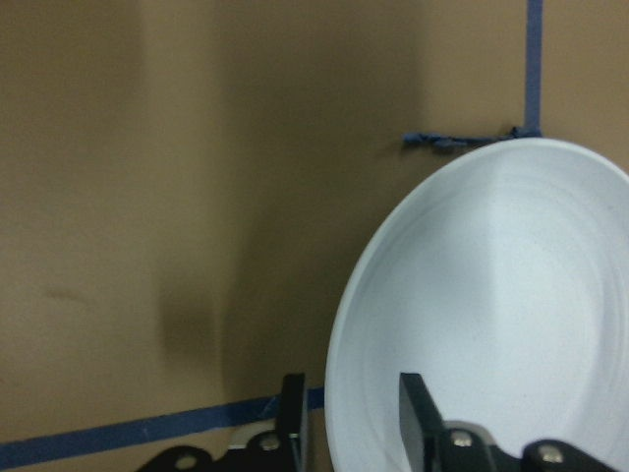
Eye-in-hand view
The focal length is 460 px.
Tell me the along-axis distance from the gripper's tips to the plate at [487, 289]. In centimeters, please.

6.3

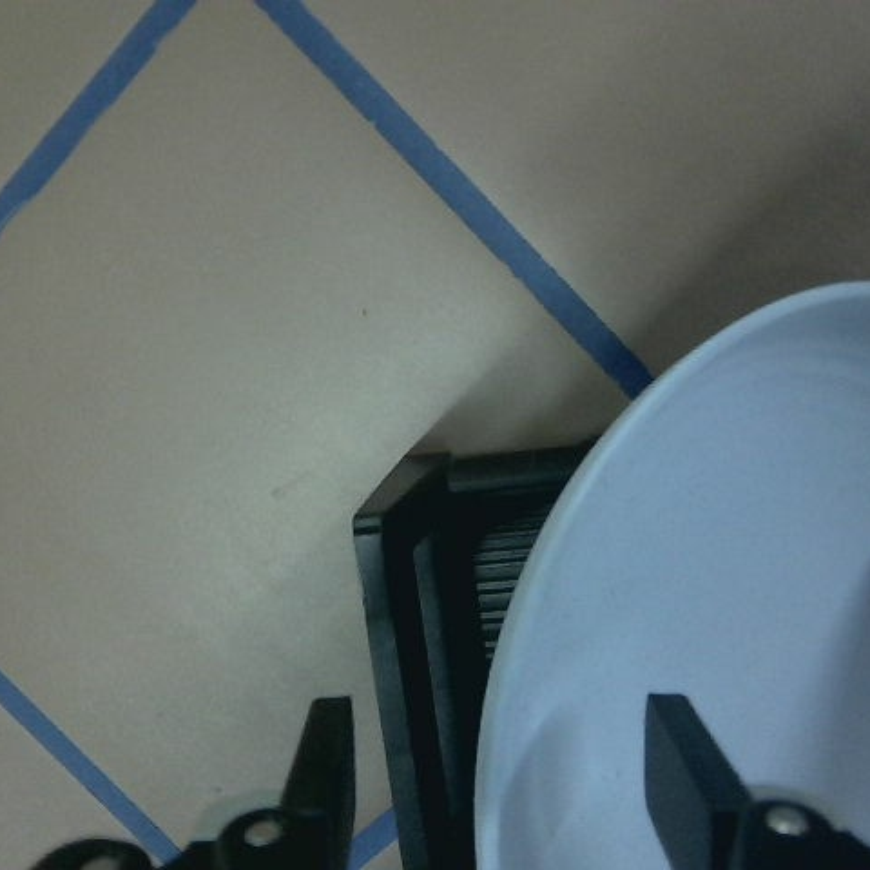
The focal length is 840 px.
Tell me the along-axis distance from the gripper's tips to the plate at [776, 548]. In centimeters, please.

5.9

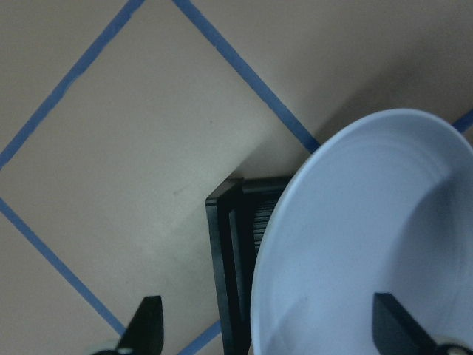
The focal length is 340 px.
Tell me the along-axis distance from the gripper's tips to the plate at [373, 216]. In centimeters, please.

5.9

